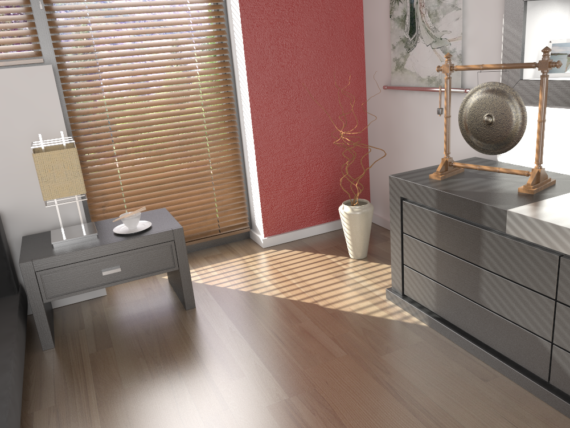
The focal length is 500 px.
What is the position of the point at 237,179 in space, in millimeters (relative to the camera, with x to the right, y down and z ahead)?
(-300, -220, 3201)

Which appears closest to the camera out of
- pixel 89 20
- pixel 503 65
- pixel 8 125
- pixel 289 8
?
pixel 503 65

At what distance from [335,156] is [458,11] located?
1.16 metres

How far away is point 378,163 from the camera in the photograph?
10.7 ft

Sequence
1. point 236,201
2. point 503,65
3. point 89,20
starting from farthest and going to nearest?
point 236,201
point 89,20
point 503,65

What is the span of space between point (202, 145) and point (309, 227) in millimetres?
861

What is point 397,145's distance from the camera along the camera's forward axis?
3.05 meters

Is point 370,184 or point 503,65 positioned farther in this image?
point 370,184

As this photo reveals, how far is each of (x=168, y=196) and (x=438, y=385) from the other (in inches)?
75.3

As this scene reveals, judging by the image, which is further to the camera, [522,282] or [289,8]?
[289,8]

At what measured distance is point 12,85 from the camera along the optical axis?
2324 mm

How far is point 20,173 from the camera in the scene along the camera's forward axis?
7.96ft

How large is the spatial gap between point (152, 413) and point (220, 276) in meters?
1.11

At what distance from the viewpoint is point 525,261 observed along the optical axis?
163 centimetres

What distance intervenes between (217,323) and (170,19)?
1724 mm

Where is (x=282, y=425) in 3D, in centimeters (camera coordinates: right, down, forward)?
(-1, 70, 166)

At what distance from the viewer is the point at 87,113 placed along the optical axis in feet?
8.96

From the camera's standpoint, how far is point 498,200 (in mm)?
1762

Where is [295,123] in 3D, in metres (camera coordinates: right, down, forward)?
(0.07, -0.55, 3.08)

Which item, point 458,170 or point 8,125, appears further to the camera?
point 8,125

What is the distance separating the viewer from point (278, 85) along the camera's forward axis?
9.75ft

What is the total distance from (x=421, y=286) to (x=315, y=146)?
130cm

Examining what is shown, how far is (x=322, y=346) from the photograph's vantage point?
2.08 metres
